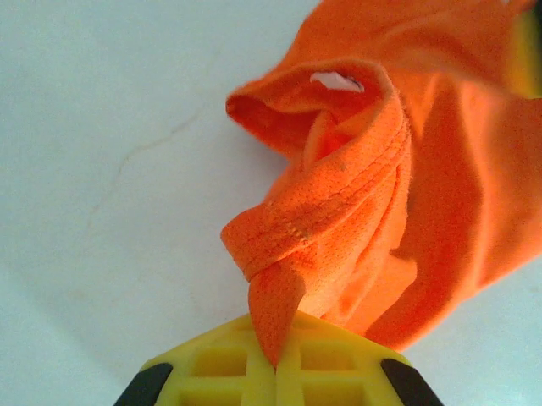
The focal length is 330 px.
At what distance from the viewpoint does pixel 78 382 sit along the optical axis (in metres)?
0.241

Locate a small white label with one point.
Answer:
[337, 81]

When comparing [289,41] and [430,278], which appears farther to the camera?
[289,41]

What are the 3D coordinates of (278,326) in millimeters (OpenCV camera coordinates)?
(1, 27, 73)

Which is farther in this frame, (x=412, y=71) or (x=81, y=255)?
(x=81, y=255)

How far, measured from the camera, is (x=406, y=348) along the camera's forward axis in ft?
0.762

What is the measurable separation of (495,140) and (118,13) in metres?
0.354

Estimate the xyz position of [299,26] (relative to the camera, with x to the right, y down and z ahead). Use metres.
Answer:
(0.026, -0.163, 0.305)

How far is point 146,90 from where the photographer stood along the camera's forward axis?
29.9 centimetres

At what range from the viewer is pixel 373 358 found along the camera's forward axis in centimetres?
6.4

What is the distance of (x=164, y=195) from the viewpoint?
273 mm

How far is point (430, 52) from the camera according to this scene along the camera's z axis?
25.4 centimetres

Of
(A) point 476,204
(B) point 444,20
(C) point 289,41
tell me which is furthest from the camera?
(C) point 289,41

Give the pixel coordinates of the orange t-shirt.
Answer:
(364, 194)

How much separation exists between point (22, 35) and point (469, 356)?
47.9 cm

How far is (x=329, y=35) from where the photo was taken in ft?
0.929

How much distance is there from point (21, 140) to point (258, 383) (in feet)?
1.103

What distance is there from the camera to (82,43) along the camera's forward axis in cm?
31.8

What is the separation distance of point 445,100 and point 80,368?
0.326 meters
